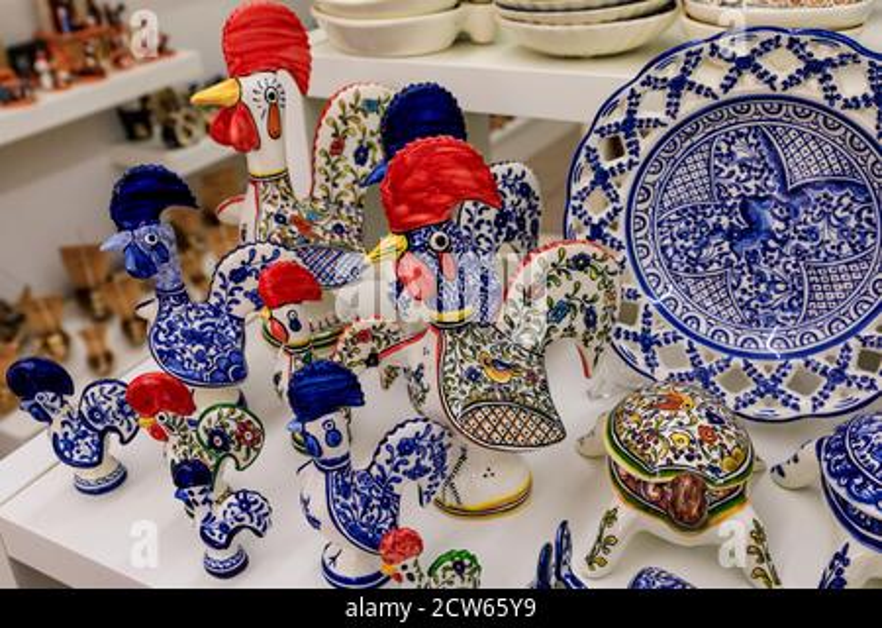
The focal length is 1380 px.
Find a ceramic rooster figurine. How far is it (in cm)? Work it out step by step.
Position in the image: (467, 346)
Endpoints: (440, 138), (518, 503)
Size in the image = √((518 - 440)² + (503 - 138)²) = 373 px
Physical size ≈ 27.6 cm
Distance from the camera = focal length · physical size / size in the image = 1380 · 27.6 / 373 = 102.1 cm
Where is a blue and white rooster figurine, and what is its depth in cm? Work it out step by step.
Position in the image: (177, 314)
Endpoints: (136, 167), (238, 401)
Size in the image = √((238 - 136)² + (401 - 167)²) = 255 px
Physical size ≈ 20.3 cm
Distance from the camera = focal length · physical size / size in the image = 1380 · 20.3 / 255 = 109.9 cm
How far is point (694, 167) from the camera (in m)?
1.130
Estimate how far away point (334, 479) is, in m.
0.983
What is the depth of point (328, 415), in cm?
95.4
